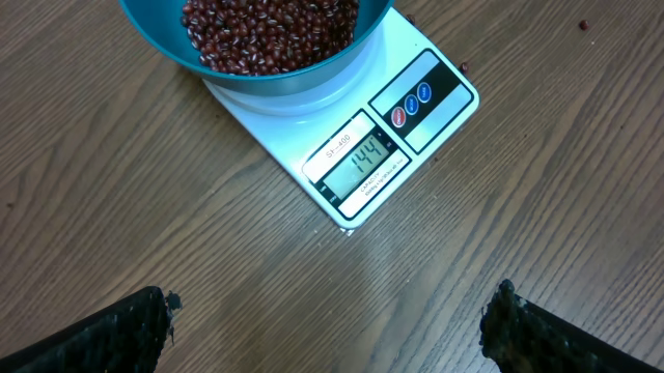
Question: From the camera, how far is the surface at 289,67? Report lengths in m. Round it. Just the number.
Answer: 0.23

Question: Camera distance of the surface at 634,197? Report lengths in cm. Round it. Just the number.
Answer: 27

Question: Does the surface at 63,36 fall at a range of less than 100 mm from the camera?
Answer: no

